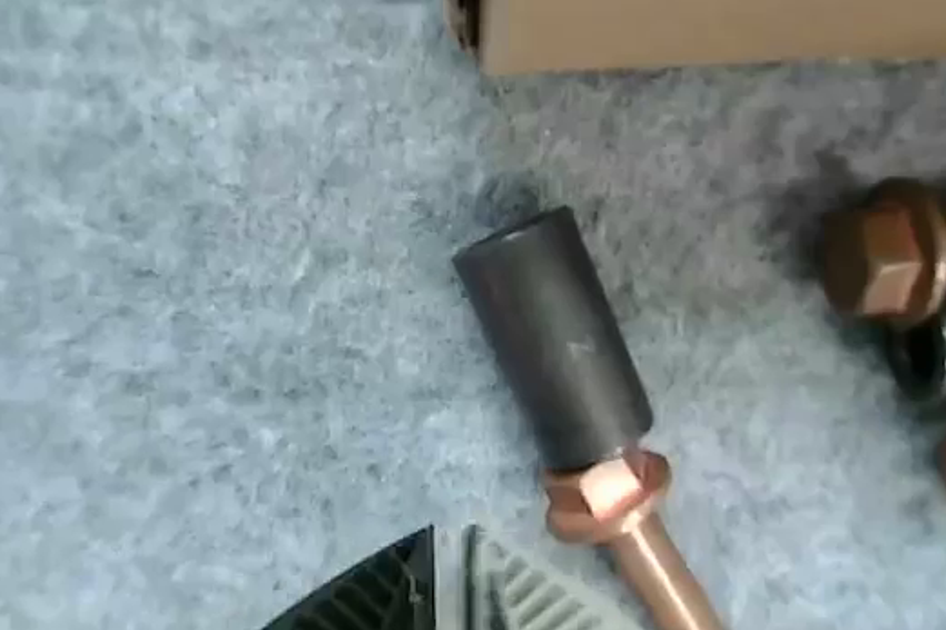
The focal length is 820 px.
the black sleeve depth:
11.4cm.
width of the black sleeve in scene:
1.8cm.
estimated depth of the copper bolt:
12.9cm.
object length the black sleeve:
3.5cm.
